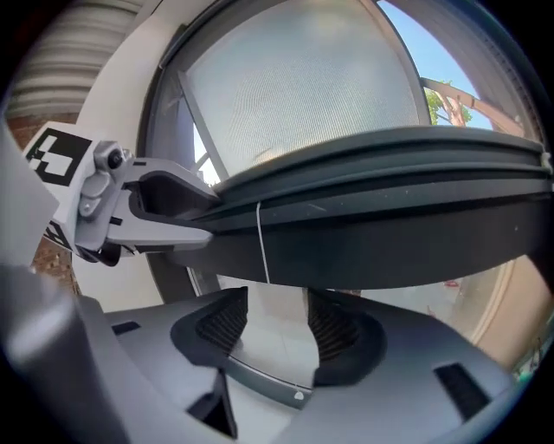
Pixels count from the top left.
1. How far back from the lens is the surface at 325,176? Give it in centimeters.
9.4
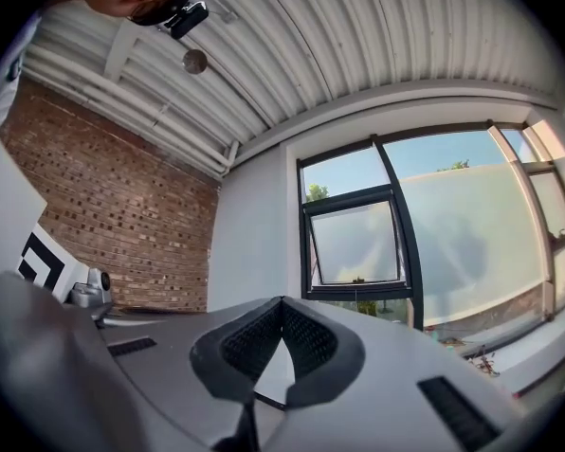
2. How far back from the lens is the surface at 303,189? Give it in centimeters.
158.4
